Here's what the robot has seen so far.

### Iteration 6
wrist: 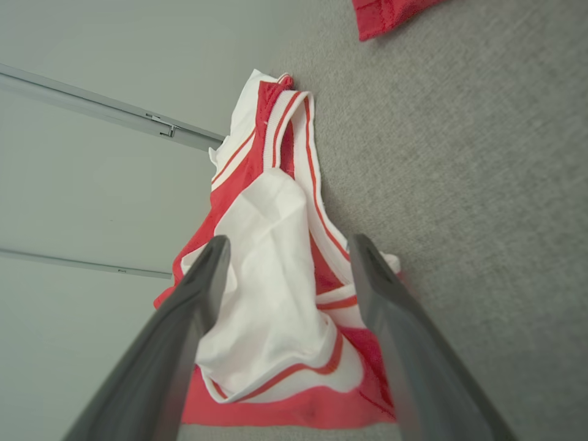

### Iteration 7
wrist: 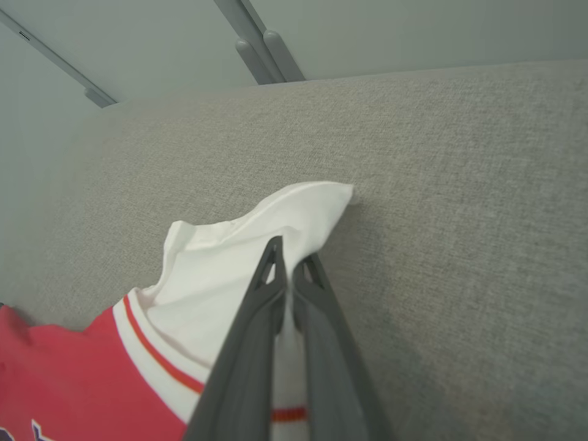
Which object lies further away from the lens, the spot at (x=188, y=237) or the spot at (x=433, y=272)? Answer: spot at (x=188, y=237)
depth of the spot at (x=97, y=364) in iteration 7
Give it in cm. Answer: 14.9
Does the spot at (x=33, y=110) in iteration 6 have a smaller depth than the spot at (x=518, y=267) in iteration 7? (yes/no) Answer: No
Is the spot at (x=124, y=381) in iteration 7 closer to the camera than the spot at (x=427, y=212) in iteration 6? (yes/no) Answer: No
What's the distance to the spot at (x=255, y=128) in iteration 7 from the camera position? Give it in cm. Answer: 20.5
